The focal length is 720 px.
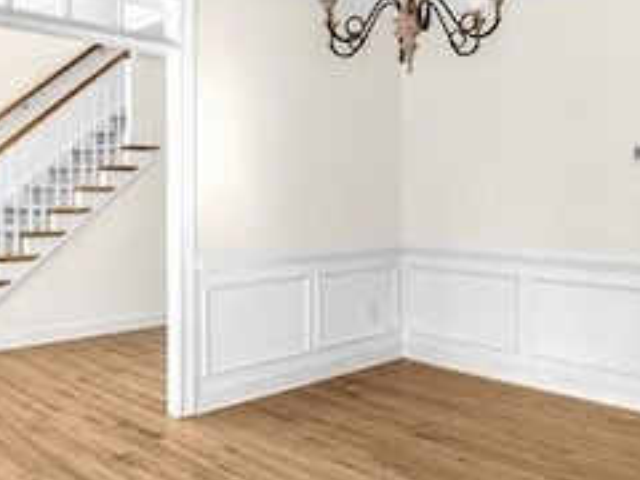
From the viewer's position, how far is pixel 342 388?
5.06m

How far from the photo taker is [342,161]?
529 centimetres

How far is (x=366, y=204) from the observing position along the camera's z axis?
216 inches

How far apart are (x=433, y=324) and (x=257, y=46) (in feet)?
8.25

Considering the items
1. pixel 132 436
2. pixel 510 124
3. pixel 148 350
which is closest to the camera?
pixel 132 436

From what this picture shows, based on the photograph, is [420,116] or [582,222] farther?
[420,116]

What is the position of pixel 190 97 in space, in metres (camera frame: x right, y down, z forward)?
(-0.79, -0.88, 4.29)

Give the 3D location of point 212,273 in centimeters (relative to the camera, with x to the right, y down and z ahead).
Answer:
(-68, 19, 450)

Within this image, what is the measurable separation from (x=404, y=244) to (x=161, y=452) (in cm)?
267

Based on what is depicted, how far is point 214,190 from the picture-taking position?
4.50 metres

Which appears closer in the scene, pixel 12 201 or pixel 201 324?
pixel 201 324

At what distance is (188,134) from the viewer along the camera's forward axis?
4306 mm

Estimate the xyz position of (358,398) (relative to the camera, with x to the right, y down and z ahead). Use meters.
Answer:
(0.25, 1.01, 4.81)

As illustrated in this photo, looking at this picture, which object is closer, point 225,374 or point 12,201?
point 225,374

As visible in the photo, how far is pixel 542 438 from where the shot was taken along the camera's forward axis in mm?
4097

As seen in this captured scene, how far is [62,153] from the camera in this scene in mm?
7077

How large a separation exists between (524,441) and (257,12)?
10.1 ft

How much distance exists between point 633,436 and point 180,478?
2484 mm

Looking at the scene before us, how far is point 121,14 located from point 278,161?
1.43 meters

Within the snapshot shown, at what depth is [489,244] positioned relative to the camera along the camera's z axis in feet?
17.2

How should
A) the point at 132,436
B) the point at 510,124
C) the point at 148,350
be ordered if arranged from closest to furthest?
the point at 132,436, the point at 510,124, the point at 148,350

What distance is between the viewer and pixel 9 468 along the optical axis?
3.64m

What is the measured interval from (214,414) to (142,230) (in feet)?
10.2
